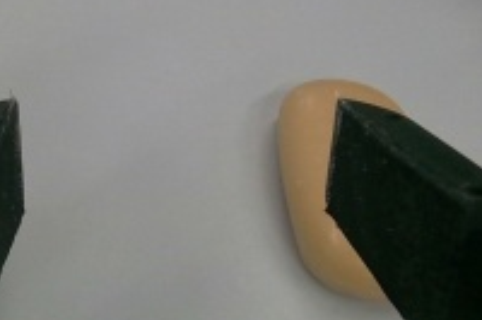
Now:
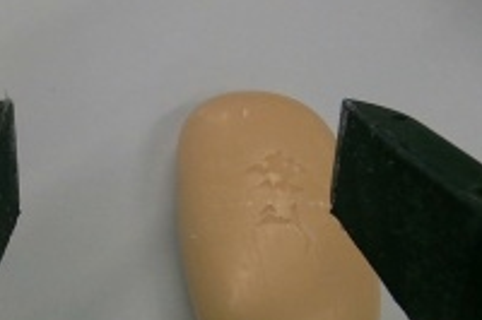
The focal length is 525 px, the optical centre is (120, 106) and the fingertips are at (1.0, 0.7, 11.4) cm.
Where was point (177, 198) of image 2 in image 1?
[280, 157]
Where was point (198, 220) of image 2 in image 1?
[302, 170]
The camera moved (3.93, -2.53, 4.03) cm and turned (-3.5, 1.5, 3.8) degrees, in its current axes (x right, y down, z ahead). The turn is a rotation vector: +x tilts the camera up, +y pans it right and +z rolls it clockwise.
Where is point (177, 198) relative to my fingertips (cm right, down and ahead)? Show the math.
Match in image 1: (280, 157)
Lens distortion: small
With the camera's turn undone = (280, 157) rotated by (3.5, -1.5, -3.8) degrees = (267, 114)
Disparity in x = 267 - 177 = 90 px
Pixels from centre = 267 - 120 = 147 px
Depth = (focal length · move right - pixels from centre · move ahead) / disparity = (525 · 3.93 - 147 · 4.03) / 90 = (2063.25 - 592.41) / 90 = 1470.84 / 90 = 16.3 cm
Right of the camera = (x - centre x) · depth / focal length = (177 - 120) · 16.3 / 525 = 1.8 cm
Down from the camera = (y - centre y) · depth / focal length = (198 - 106) · 16.3 / 525 = 2.9 cm
Offset = (right, down, depth) - fingertips = (1.8, 2.9, 16.3) - (1.0, 0.7, 11.4) = (0.8, 2.2, 4.9) cm
Between the fingers? no
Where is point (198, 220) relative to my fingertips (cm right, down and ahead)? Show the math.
Match in image 1: (302, 170)
Lens distortion: small
With the camera's turn undone = (302, 170) rotated by (3.5, -1.5, -3.8) degrees = (289, 126)
Disparity in y = 126 - 220 = -94 px
Pixels from centre = 126 - 106 = 20 px
Depth = (focal length · move down - pixels from centre · move ahead) / disparity = (525 · (-2.53) - 20 · 4.03) / (-94) = (-1328.25 - 80.6) / (-94) = -1408.85 / (-94) = 15.0 cm
Right of the camera = (x - centre x) · depth / focal length = (198 - 120) · 15.0 / 525 = 2.2 cm
Down from the camera = (y - centre y) · depth / focal length = (220 - 106) · 15.0 / 525 = 3.3 cm
Offset = (right, down, depth) - fingertips = (2.2, 3.3, 15.0) - (1.0, 0.7, 11.4) = (1.2, 2.6, 3.6) cm
Between the fingers? no
